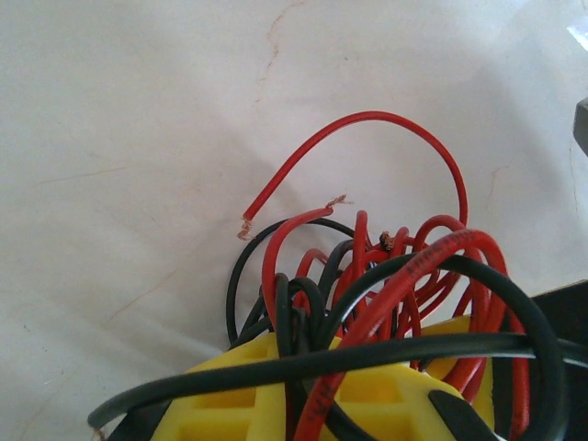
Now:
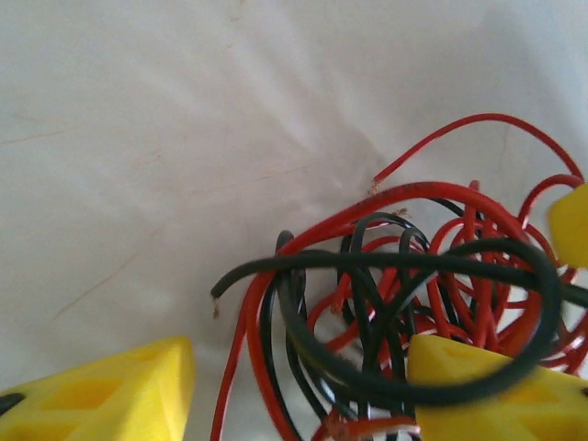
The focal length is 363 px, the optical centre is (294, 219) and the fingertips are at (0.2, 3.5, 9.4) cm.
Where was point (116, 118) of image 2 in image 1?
[165, 158]
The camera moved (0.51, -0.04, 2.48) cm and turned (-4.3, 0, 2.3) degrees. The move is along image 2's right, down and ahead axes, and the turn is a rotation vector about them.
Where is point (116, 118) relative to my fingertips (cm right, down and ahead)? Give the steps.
Match in image 1: (165, 158)
Lens distortion: small
Without the rotation = (165, 158) rotated by (4.3, 0, -2.3) degrees = (160, 135)
Parallax in x = 160 - 116 = 44 px
Pixels from centre = 160 - 294 = -134 px
Depth = (focal length × move right - pixels from centre × move ahead) / parallax = (363 × 0.51 - (-134) × 2.48) / 44 = (185.13 - (-332.32)) / 44 = 517.45 / 44 = 11.8 cm
Right of the camera = (x - centre x) × depth / focal length = (116 - 294) × 11.8 / 363 = -5.8 cm
Down from the camera = (y - centre y) × depth / focal length = (118 - 219) × 11.8 / 363 = -3.3 cm
Offset = (right, down, depth) - fingertips = (-5.8, -3.3, 11.8) - (0.2, 3.5, 9.4) = (-6.0, -6.8, 2.4) cm
Is that point where the fingertips would close? no
